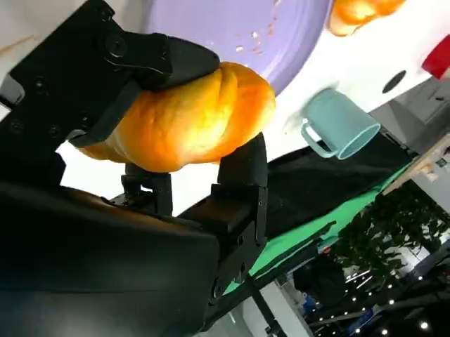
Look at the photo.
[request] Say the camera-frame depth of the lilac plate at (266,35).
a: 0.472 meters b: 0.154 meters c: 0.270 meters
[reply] c
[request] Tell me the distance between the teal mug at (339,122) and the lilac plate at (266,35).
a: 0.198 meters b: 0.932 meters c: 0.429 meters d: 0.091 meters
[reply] a
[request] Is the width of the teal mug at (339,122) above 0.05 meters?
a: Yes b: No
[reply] a
